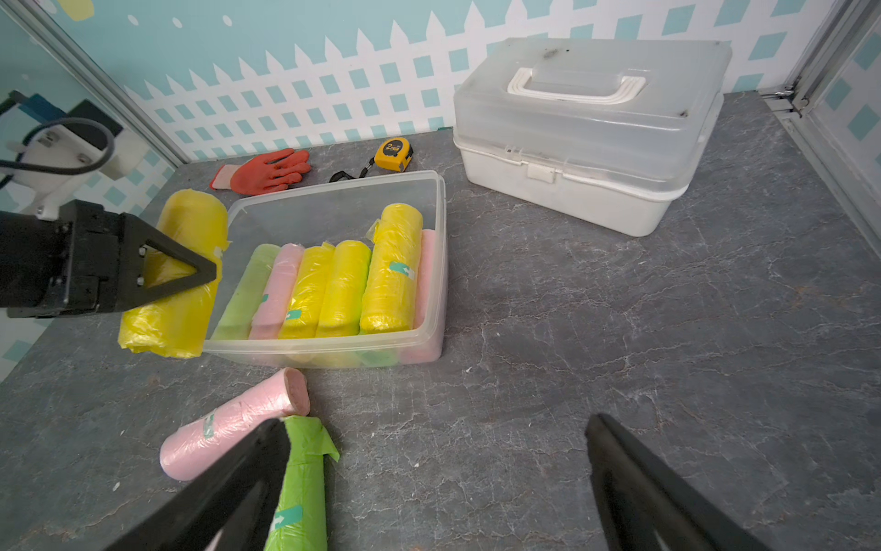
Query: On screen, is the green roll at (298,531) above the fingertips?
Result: No.
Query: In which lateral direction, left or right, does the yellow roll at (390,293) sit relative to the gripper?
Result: Left.
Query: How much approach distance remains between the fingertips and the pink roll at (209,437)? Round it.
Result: Approximately 14 centimeters.
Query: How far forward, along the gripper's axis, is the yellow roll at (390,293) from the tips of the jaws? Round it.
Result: Approximately 18 centimeters.
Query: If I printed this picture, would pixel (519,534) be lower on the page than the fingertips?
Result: Yes.
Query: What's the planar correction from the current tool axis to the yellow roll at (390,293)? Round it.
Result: Left 4 centimeters and down 6 centimeters.
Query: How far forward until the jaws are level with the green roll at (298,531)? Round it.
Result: Approximately 7 centimeters.
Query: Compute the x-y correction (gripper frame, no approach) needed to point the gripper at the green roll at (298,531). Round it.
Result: Left 11 centimeters and down 20 centimeters.
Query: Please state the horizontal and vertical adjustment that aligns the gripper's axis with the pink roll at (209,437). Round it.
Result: Left 22 centimeters and down 19 centimeters.
